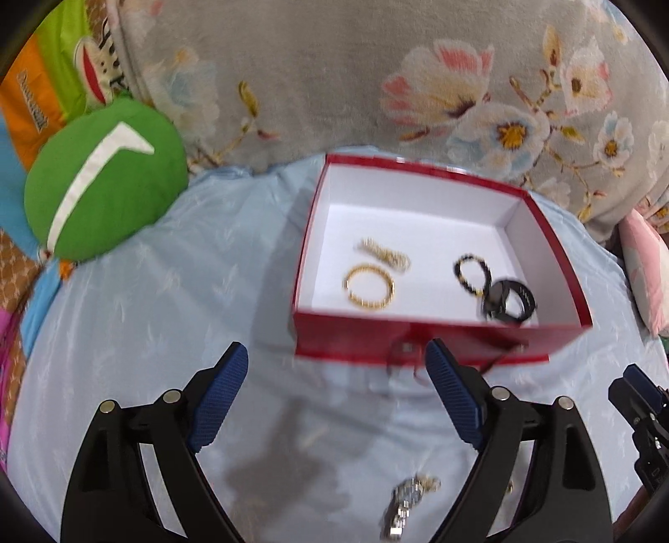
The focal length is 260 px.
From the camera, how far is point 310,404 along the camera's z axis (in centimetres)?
21.4

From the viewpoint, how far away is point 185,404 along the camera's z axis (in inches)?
2.58

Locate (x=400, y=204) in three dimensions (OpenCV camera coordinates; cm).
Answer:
(10.2, -10.4, 38.0)

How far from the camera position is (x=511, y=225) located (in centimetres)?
36.6

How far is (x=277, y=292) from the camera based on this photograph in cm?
30.0

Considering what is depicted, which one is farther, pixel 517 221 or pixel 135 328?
pixel 517 221

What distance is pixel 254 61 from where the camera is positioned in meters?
0.28

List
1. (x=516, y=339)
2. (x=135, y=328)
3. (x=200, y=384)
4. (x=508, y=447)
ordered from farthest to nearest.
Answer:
(x=135, y=328) → (x=516, y=339) → (x=200, y=384) → (x=508, y=447)

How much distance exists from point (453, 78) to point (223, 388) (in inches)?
18.11

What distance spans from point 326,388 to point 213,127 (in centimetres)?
46.4

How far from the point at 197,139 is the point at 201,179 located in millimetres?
86

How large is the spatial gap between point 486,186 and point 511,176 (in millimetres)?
204

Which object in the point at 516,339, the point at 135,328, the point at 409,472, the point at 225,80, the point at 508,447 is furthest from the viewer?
the point at 225,80

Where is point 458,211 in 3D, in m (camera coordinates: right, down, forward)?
(0.199, -0.096, 0.374)

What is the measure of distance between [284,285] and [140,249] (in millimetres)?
260

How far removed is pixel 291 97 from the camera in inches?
13.57

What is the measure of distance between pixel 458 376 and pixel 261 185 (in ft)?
1.35

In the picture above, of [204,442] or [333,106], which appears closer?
[204,442]

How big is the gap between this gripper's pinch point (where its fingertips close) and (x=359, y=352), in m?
0.11

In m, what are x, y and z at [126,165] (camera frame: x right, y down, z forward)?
(-0.364, -0.185, 0.313)

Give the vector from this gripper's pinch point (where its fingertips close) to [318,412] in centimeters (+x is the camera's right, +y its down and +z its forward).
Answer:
(-1.4, 9.4, 7.9)

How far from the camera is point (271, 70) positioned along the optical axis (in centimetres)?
30.0

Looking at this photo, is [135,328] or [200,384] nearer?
[200,384]

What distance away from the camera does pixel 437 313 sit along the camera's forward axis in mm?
283

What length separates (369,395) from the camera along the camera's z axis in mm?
223

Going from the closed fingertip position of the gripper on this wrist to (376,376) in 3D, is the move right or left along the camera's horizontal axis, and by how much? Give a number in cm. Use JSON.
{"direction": "right", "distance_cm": 4.2}

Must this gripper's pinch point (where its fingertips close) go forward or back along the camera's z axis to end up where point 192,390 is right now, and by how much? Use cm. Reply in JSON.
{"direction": "back", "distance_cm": 5.9}
